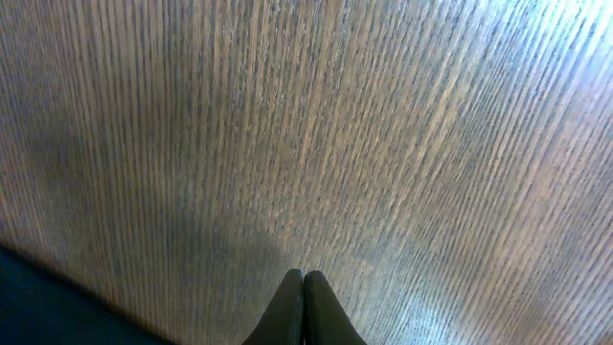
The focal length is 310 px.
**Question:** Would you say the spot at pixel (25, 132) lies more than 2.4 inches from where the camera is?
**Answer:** yes

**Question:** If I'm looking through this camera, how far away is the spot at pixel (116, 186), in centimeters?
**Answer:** 11.8 centimeters.

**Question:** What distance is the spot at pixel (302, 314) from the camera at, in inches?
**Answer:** Roughly 2.9 inches.

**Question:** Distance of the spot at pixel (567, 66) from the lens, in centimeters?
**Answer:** Roughly 8.6 centimeters.

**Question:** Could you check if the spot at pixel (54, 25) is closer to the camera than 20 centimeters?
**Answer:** yes

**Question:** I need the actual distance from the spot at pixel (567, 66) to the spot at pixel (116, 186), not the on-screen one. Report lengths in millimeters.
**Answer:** 153 millimeters

